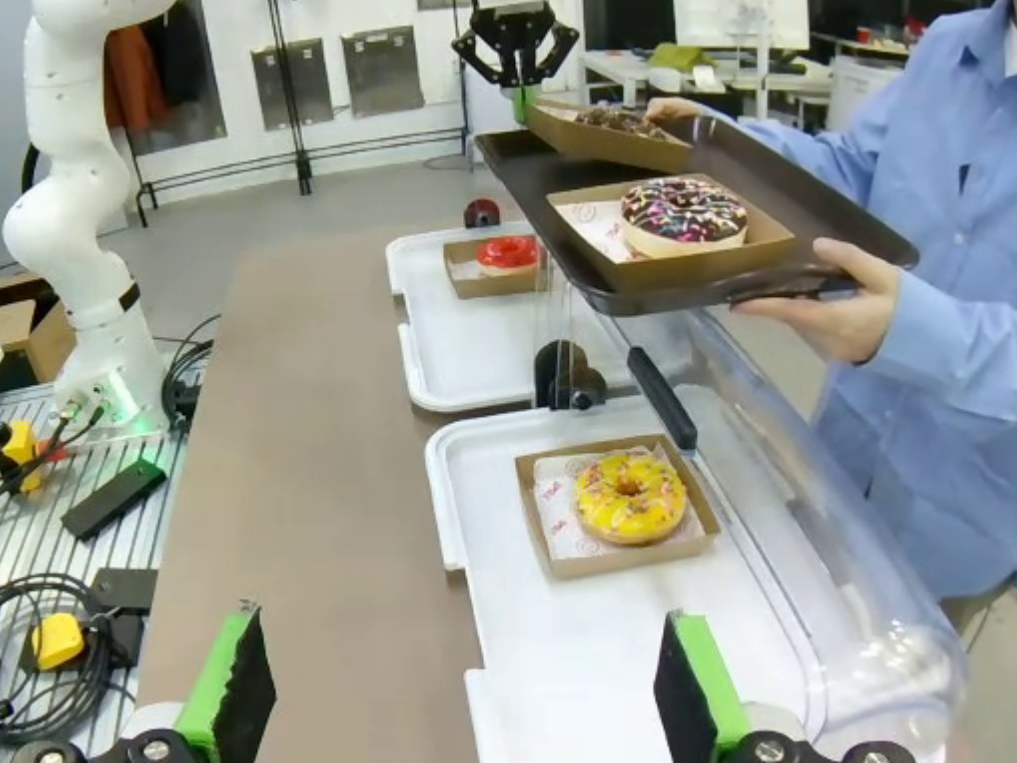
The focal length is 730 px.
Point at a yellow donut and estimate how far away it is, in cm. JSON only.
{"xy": [632, 498], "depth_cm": 57.6}
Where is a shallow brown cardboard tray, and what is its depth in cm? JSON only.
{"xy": [462, 252], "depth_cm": 102.9}
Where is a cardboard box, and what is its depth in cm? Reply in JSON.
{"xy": [662, 552], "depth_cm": 54.8}
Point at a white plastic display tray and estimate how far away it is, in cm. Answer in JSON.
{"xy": [466, 348], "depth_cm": 83.9}
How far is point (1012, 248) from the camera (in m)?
0.407
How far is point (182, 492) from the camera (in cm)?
70.5
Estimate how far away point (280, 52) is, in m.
3.562
